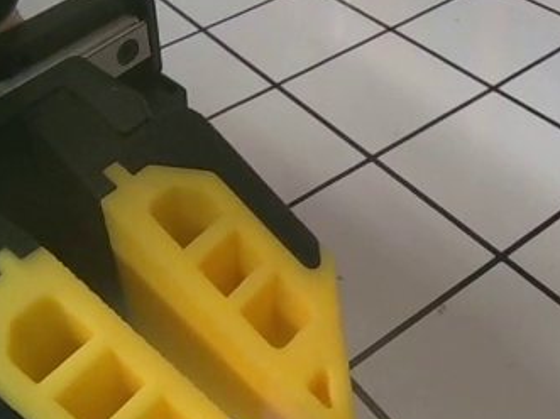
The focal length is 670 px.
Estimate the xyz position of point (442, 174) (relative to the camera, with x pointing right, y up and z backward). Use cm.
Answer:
(9.1, 1.9, -36.7)

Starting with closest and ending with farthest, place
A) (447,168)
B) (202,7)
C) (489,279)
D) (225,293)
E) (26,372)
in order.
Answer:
(26,372)
(225,293)
(489,279)
(447,168)
(202,7)

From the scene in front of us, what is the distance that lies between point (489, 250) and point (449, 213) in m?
0.032

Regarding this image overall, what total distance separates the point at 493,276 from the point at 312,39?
24.2 centimetres

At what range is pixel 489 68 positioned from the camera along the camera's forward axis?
432mm

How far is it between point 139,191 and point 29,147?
0.023m

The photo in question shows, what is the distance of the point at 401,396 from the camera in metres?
0.276

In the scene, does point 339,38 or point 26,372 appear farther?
point 339,38

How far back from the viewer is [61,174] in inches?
4.82

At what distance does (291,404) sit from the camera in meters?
0.111

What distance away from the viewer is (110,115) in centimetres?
12.5

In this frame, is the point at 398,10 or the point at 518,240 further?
the point at 398,10

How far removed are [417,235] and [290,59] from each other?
0.186 meters

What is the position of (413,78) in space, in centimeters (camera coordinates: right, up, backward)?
(8.8, 8.6, -43.4)

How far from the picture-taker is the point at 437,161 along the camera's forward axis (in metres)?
0.376

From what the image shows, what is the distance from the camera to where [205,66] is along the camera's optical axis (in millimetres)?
474

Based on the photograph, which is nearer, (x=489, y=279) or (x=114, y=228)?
(x=114, y=228)

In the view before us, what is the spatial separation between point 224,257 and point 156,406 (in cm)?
3.0

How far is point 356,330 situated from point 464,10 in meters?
0.291

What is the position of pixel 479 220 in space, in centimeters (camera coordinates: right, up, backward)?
(10.4, -0.6, -34.0)

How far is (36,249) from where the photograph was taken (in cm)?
10.9

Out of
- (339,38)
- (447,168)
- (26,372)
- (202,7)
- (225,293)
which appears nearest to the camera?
(26,372)

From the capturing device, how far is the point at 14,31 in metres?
0.138
